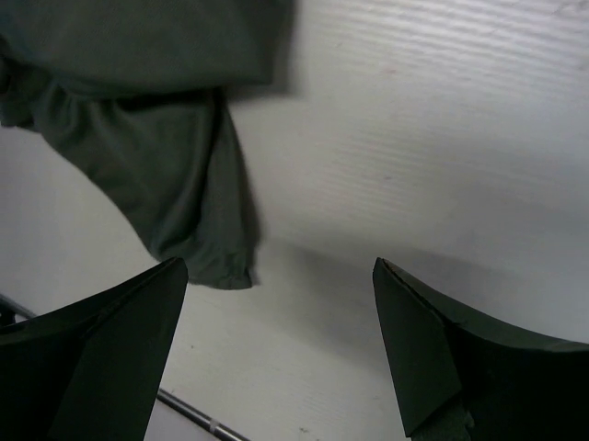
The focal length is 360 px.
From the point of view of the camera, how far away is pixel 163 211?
0.235 m

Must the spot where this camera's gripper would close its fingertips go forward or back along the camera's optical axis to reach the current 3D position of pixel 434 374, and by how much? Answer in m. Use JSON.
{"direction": "back", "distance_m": 0.064}

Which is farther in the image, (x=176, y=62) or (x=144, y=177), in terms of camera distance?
(x=144, y=177)

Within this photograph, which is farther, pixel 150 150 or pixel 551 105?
pixel 150 150

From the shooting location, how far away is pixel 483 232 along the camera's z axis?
0.177 meters

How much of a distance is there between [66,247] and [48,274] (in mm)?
53

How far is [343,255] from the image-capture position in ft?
0.698

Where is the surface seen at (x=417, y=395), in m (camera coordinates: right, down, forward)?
(0.033, 0.046, 0.097)

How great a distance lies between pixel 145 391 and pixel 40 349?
0.175 ft

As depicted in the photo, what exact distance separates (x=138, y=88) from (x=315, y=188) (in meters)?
0.105

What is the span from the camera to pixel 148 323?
4.32 inches

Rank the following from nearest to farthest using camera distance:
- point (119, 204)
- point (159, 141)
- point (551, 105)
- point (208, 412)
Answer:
point (551, 105), point (159, 141), point (119, 204), point (208, 412)

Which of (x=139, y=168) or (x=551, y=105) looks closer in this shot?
(x=551, y=105)

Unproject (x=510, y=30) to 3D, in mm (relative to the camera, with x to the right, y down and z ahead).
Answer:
(90, -82, 149)

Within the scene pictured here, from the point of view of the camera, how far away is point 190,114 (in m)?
0.204

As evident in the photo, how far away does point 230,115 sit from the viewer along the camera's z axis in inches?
8.41

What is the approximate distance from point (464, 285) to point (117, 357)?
16.6 cm

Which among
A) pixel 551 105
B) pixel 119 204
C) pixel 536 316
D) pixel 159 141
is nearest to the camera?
pixel 551 105

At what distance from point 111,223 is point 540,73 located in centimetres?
29.4

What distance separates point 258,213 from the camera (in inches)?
8.98

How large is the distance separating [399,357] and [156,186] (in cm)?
18.4

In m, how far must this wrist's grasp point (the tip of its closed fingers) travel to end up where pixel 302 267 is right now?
0.079

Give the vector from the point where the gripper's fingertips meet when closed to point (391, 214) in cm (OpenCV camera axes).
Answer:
(5.8, -2.3, 4.4)

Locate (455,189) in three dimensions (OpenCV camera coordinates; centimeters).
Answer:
(7.9, -1.8, 17.7)

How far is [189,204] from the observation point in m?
0.218

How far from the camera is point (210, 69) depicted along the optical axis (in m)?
0.163

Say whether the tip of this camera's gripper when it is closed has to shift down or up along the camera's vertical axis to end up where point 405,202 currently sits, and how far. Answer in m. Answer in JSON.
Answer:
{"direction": "up", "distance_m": 0.029}
